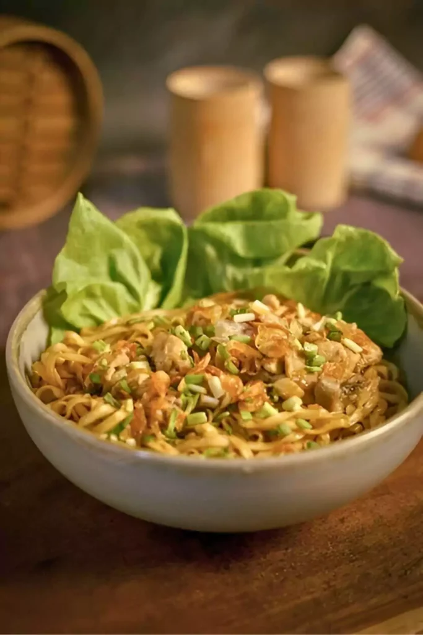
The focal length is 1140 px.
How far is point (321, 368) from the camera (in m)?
0.48
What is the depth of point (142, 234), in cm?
56.4
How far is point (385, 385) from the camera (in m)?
0.50
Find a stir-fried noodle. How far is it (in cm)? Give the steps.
Pixel: (221, 380)
Edges: (31, 377), (401, 386)
Apparent size = sqrt((401 - 31)^2 + (386 - 377)^2) = 370 px
Physical size ≈ 15.6 cm
Depth = focal length * physical size / apparent size = 1140 * 15.6 / 370 = 48.1 cm
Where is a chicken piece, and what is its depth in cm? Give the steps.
Pixel: (365, 343)
Edges: (342, 321), (376, 363)
Apparent size = sqrt((376 - 342)^2 + (363 - 321)^2) = 54 px
Physical size ≈ 2.4 cm
Depth = focal length * physical size / apparent size = 1140 * 2.4 / 54 = 50.7 cm
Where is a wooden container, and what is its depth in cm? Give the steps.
Pixel: (213, 136)
Edges: (205, 208), (221, 66)
Apparent size = sqrt((221 - 205)^2 + (208 - 66)^2) = 143 px
Physical size ≈ 9.2 cm
Depth = focal length * physical size / apparent size = 1140 * 9.2 / 143 = 73.3 cm
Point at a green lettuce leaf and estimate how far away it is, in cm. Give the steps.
Pixel: (98, 273)
Edges: (93, 325), (99, 211)
Apparent size = sqrt((99 - 93)^2 + (325 - 211)^2) = 114 px
Physical size ≈ 5.4 cm
Depth = focal length * physical size / apparent size = 1140 * 5.4 / 114 = 54.0 cm
